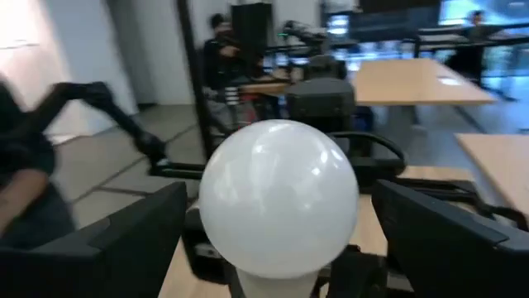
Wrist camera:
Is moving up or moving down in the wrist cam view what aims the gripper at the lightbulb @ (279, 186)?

up

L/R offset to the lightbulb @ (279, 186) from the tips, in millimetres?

left 5

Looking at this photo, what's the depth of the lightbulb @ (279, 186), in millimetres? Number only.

85

